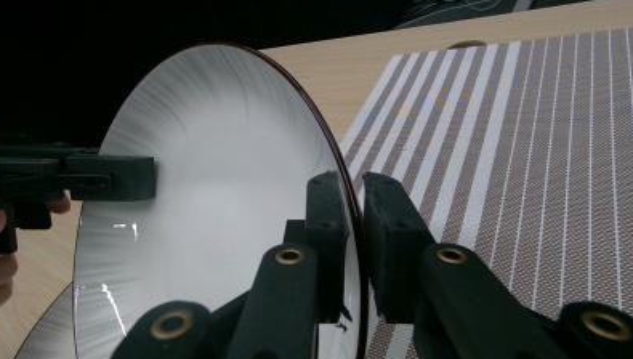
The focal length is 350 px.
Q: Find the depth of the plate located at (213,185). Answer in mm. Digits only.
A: 178
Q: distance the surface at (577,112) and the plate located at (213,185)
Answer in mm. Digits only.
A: 292
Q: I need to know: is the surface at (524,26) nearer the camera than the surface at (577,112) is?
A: No.
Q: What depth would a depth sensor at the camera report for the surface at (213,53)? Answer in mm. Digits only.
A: 148
